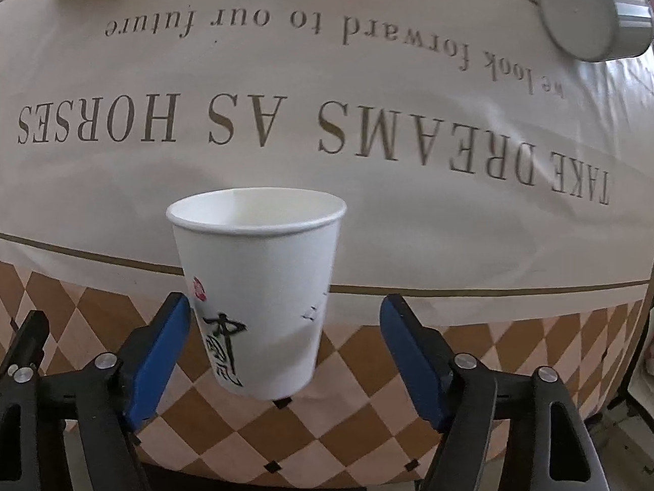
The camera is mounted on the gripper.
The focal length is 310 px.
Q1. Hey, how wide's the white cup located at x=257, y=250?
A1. About 5.7 cm

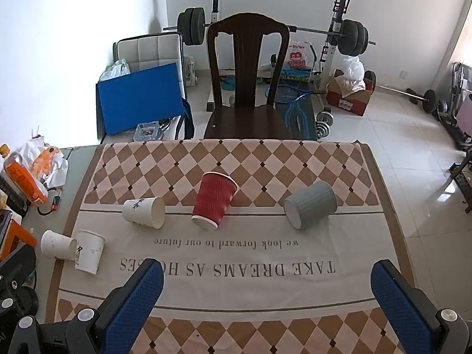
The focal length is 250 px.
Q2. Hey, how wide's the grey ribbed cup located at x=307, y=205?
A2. About 7.8 cm

